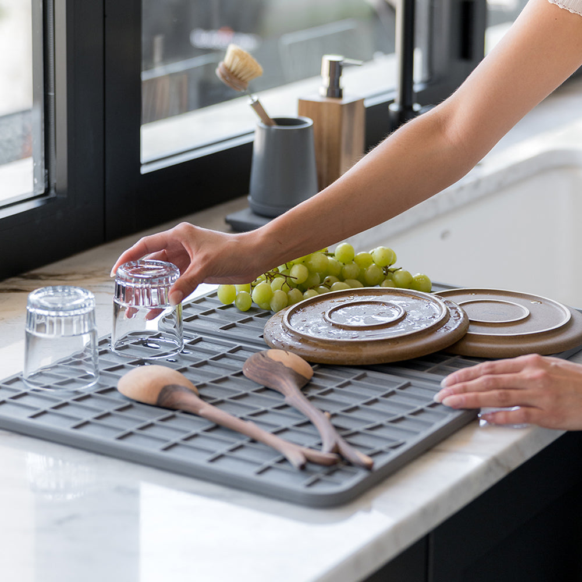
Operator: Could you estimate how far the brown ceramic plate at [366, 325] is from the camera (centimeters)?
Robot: Maybe 153.1 cm.
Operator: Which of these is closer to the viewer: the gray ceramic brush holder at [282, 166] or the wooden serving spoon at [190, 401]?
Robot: The wooden serving spoon is nearer the lens.
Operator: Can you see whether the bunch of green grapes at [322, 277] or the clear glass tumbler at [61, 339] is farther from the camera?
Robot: It would be the bunch of green grapes.
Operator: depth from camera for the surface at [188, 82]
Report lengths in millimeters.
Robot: I'd say 2259 mm.
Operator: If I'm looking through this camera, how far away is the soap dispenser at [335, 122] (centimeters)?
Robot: 212.7 cm from the camera.
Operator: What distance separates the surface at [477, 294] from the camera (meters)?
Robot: I'd estimate 1.683 m.
